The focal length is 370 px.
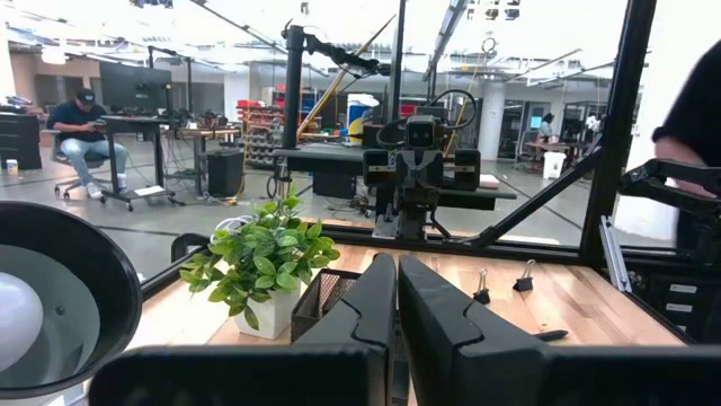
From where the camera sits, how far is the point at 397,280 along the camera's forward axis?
0.094 m

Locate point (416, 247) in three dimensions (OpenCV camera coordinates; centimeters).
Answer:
(12.5, 9.8, 87.0)

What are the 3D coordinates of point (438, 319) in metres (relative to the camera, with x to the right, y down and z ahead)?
(0.014, 0.021, 0.068)

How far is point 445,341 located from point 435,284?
0.020 m

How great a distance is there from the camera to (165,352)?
0.034 m

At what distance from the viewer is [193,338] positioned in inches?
20.25

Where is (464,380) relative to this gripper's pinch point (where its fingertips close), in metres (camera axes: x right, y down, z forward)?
(0.005, 0.008, -0.054)

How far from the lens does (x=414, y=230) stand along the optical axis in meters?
0.804

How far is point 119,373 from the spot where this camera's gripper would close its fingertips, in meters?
0.082

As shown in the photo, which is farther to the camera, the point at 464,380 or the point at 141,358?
the point at 464,380

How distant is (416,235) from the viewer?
32.37 inches

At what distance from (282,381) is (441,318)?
0.040 metres

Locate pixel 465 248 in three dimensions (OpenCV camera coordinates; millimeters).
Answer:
(249, 103, 888)

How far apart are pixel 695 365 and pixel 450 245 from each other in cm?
86.7

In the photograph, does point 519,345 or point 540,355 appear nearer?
point 540,355

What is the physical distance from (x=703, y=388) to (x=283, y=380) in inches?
1.62

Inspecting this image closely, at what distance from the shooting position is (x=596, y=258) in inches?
33.33

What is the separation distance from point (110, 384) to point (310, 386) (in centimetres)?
2.0

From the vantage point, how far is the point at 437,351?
0.067 metres

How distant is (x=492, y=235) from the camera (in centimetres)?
88.0

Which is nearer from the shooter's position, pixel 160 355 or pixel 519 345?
pixel 160 355

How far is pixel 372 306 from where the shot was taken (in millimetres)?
72
